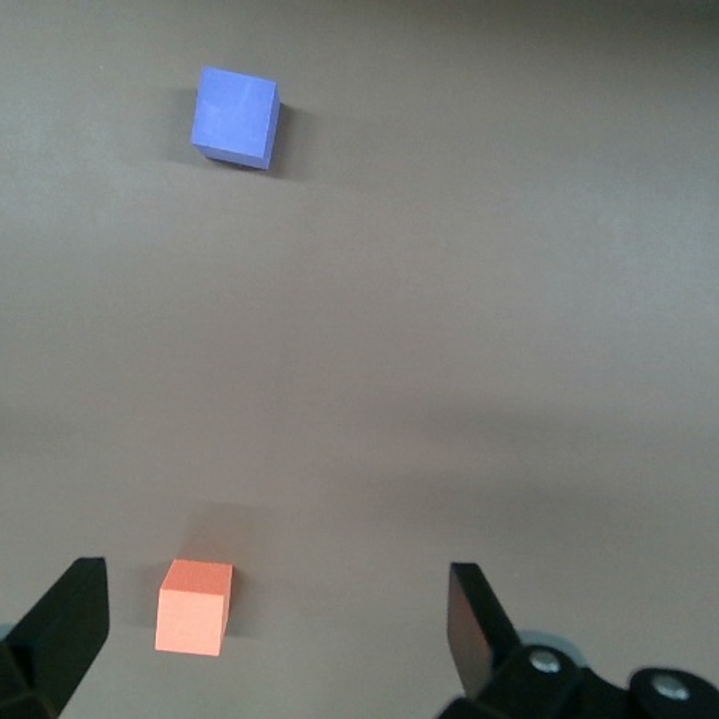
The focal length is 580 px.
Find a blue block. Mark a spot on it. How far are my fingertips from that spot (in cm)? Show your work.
Where the fingertips would meet: pixel (283, 572), depth ≈ 16.4 cm
Blue block: pixel (235, 113), depth ≈ 46.0 cm
Ahead = object depth − fingertip depth = 46.0 − 16.4 = 29.6 cm
Right of the fingertips ≈ -5.7 cm
Down from the fingertips ≈ -25.8 cm
Distance = √(ahead² + right² + down²) = √(29.6² + (-5.7)² + (-25.8)²) = 39.7 cm
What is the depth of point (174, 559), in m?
0.585
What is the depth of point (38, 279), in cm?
53.6
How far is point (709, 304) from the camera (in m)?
0.552
